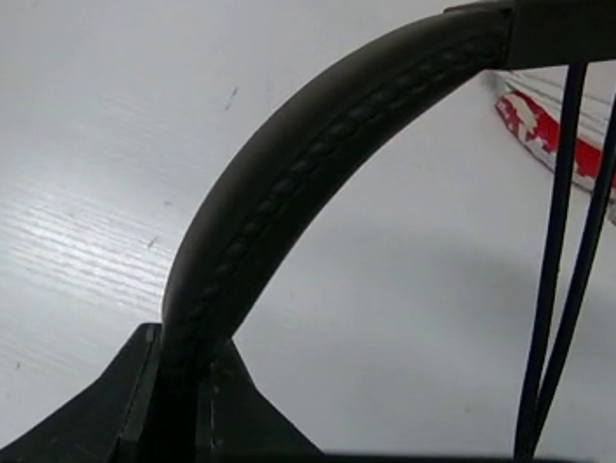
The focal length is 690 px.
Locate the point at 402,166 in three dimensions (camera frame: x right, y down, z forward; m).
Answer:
(0.056, -0.039, 0.431)

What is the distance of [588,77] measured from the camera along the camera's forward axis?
45.0 cm

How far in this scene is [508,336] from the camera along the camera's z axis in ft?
1.389

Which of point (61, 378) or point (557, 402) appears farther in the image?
point (557, 402)

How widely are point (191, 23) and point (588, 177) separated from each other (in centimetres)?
25.3

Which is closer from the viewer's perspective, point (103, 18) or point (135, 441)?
point (135, 441)

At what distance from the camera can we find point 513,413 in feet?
1.369

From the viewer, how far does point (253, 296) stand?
10.9cm

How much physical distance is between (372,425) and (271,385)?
64mm

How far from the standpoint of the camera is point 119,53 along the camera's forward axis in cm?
42.4

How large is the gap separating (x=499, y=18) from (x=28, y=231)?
0.358m

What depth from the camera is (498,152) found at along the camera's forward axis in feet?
1.438

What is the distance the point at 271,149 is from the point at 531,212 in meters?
0.359

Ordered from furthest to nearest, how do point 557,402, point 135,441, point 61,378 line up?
point 557,402, point 61,378, point 135,441

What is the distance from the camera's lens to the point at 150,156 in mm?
417

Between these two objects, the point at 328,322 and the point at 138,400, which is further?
the point at 328,322

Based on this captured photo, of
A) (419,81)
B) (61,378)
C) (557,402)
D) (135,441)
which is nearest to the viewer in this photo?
(135,441)

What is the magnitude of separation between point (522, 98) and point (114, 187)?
246 millimetres

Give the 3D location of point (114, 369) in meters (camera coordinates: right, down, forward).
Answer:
(-0.032, 0.023, 0.109)

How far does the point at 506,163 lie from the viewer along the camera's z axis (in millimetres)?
438

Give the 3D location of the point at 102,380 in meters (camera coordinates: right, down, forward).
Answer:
(-0.032, 0.023, 0.103)

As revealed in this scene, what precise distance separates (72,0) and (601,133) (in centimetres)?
32.9

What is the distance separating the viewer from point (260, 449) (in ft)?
0.259
